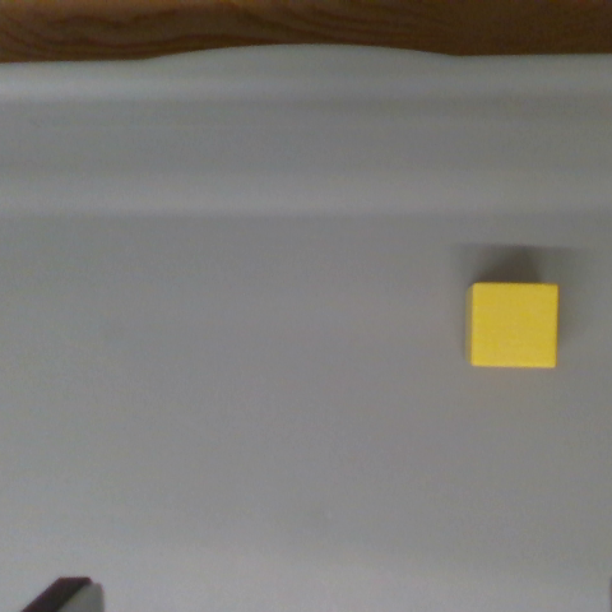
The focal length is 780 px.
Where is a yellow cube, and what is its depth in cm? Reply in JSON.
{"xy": [510, 315], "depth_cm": 40.9}
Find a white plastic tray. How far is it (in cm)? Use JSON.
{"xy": [218, 404], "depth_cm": 45.5}
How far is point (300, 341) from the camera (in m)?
0.452
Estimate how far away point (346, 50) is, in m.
0.334
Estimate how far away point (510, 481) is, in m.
0.450
